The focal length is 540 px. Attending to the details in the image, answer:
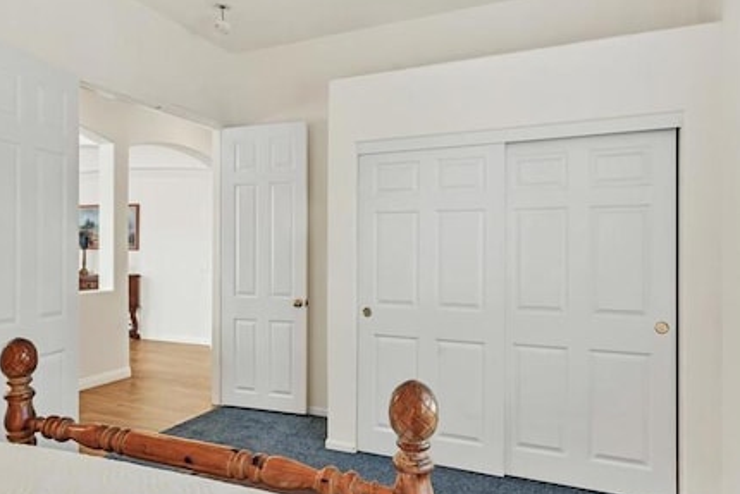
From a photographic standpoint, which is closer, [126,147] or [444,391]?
[444,391]

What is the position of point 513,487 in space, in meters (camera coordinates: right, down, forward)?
(0.80, 1.36, 3.15)

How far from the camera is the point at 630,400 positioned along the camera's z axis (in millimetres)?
3092

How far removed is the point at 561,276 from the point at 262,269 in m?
2.34

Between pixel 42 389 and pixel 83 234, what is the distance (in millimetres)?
5071

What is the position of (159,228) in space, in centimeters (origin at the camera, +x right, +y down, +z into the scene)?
(-322, -29, 802)

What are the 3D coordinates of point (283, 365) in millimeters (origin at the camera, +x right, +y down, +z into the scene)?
(-722, 972, 4396)

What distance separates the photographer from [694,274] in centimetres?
292

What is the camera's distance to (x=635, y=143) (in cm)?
310

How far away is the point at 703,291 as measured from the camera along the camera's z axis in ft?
9.54

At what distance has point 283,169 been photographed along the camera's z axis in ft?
14.5

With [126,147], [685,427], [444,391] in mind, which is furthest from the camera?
[126,147]

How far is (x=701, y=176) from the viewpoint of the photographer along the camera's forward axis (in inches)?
115

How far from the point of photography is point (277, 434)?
3900mm

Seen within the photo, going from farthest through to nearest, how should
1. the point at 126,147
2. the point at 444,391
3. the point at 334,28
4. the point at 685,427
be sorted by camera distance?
the point at 126,147, the point at 334,28, the point at 444,391, the point at 685,427

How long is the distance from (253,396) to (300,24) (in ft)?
9.83

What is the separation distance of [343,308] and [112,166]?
3085 millimetres

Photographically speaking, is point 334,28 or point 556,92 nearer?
point 556,92

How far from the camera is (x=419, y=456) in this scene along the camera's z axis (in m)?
1.26

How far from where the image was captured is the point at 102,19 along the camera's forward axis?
3329mm

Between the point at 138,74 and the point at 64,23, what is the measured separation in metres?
0.63

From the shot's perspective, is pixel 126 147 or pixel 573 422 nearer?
pixel 573 422

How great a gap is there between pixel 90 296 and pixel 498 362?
3839mm
